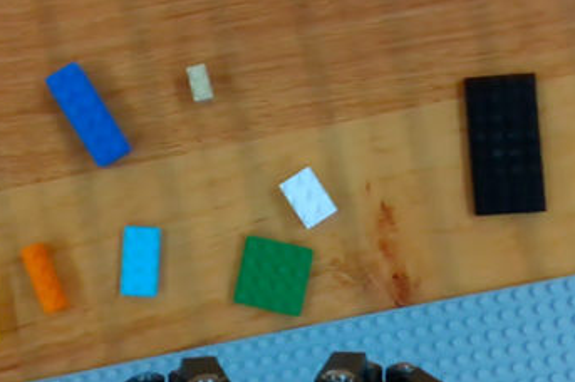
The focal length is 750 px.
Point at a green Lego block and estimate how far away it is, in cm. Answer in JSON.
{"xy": [277, 262], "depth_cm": 34.5}
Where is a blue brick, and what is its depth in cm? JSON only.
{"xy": [79, 101], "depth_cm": 34.2}
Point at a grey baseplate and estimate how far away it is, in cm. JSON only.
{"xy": [512, 344], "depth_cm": 34.0}
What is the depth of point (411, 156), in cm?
34.7
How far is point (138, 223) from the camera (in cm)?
35.1
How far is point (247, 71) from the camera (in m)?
0.350
